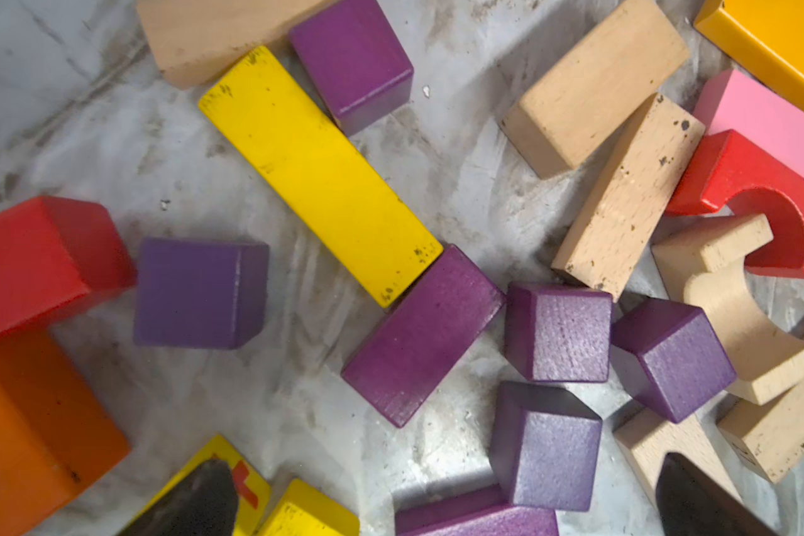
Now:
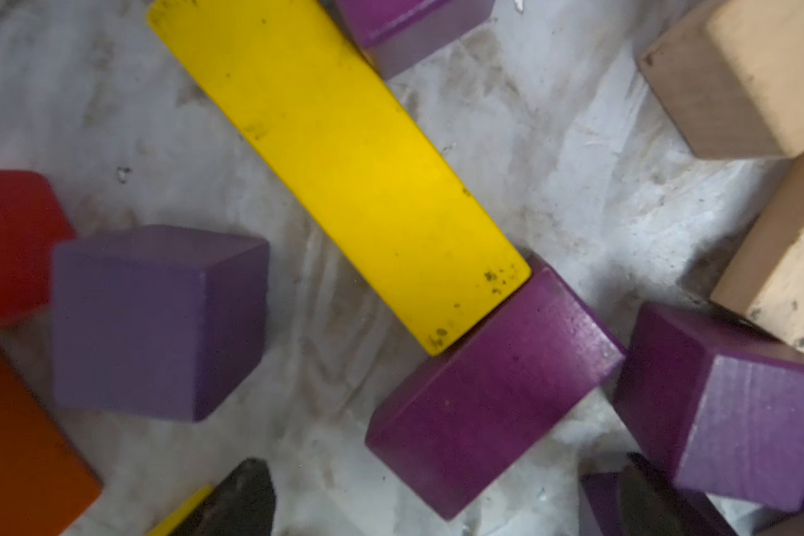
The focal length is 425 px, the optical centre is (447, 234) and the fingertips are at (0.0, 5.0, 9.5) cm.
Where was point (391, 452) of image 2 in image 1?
[359, 378]
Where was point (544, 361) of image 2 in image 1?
[455, 305]
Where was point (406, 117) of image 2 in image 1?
[361, 158]
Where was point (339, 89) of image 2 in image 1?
[319, 142]
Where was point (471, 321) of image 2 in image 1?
[407, 282]
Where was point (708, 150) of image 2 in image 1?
[543, 173]
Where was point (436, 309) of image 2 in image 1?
[385, 275]
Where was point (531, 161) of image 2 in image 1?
[441, 185]
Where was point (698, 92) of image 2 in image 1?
[527, 138]
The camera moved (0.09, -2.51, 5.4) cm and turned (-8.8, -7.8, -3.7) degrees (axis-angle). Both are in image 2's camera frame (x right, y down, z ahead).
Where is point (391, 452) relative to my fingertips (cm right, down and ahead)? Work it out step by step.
Same point in image 1: (359, 378)
Lens distortion: small
Corrected for the turn = (359, 378) rotated by (8.8, 7.8, 3.7) degrees = (414, 302)
Shift in y = 302 - 452 = -150 px
Pixels from centre = 302 - 234 = 68 px
Depth = (focal length * move down - pixels from centre * move ahead) / shift = (425 * (-2.51) - 68 * 5.4) / (-150) = (-1066.75 - 367.2) / (-150) = -1433.95 / (-150) = 9.6 cm
Right of the camera: about -1.3 cm
Down from the camera: about 4.6 cm
From the fingertips = (right, down, depth) - fingertips = (-1.3, 4.6, 9.6) - (0.0, 5.0, 9.5) = (-1.3, -0.4, 0.1) cm
Between the fingers? yes
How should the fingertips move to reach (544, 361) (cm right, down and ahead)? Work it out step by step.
Same point in image 1: (455, 305)
Lens distortion: small
Corrected for the turn = (455, 305) rotated by (8.8, 7.8, 3.7) degrees = (510, 242)
Shift in y = 242 - 361 = -119 px
Pixels from centre = 242 - 234 = 8 px
Depth = (focal length * move down - pixels from centre * move ahead) / shift = (425 * (-2.51) - 8 * 5.4) / (-119) = (-1066.75 - 43.2) / (-119) = -1109.95 / (-119) = 9.3 cm
Right of the camera: about 2.1 cm
Down from the camera: about 2.6 cm
From the fingertips = (right, down, depth) - fingertips = (2.1, 2.6, 9.3) - (0.0, 5.0, 9.5) = (2.1, -2.4, -0.2) cm
Between the fingers? no
